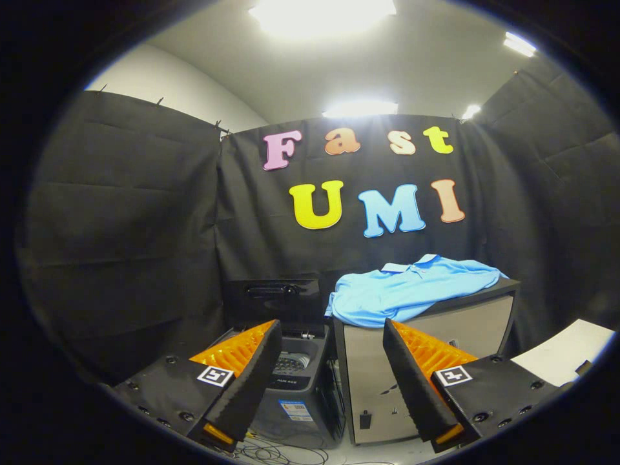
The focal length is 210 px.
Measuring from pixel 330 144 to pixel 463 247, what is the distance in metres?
1.11

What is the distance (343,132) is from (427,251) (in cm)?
103.5

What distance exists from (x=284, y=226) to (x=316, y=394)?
0.98 meters

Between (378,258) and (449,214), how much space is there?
53.2cm

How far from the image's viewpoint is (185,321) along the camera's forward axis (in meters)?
0.88

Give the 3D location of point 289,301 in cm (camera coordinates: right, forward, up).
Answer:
(-7.2, 67.1, -26.1)

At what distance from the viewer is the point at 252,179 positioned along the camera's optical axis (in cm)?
126.5

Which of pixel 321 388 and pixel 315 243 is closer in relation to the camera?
pixel 321 388

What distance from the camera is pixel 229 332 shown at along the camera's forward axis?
26.15 inches

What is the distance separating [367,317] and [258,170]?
4.062 feet

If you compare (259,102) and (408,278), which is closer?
(408,278)

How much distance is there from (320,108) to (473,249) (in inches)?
104.83

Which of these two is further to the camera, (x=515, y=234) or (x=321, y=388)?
(x=515, y=234)

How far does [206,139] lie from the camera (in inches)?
48.75

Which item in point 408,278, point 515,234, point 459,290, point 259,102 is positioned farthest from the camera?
point 259,102

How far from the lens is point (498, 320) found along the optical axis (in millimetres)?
249

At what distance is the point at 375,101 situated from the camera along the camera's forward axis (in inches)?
84.49

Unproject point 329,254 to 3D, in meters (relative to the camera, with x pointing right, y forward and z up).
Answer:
(0.106, 1.145, -0.139)

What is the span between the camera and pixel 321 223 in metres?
1.19

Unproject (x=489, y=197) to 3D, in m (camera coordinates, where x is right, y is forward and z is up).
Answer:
(1.072, 0.922, 0.266)

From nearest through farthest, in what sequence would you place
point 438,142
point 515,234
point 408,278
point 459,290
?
1. point 459,290
2. point 408,278
3. point 515,234
4. point 438,142

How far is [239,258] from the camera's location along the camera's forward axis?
1156 mm

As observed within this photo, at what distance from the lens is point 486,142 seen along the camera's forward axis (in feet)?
2.98
